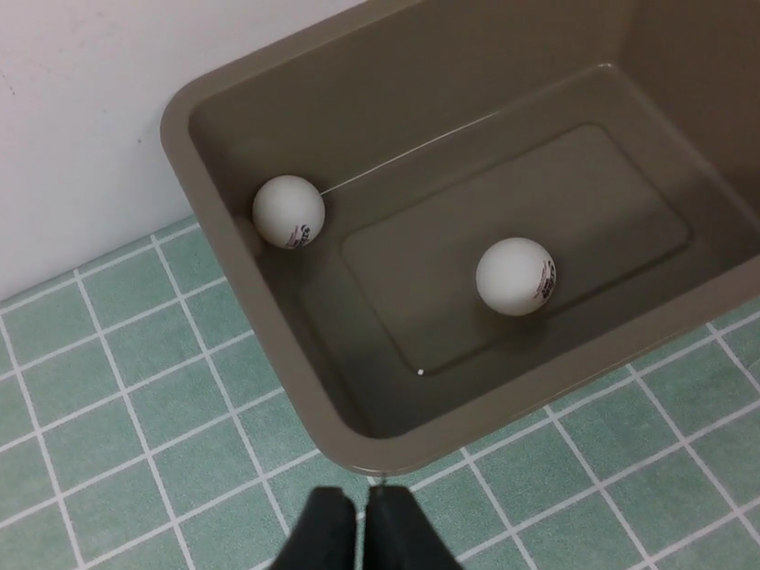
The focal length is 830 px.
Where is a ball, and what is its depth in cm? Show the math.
Pixel: (517, 269)
Edge pixels: (476, 277), (555, 277)
Span in the image = 555 - 476 = 79 px
Real span ≈ 3.9 cm
Distance = focal length · real span / span in the image = 830 · 3.9 / 79 = 41.0 cm
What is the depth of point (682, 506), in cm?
39.2
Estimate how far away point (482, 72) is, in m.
0.475
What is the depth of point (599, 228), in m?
0.462
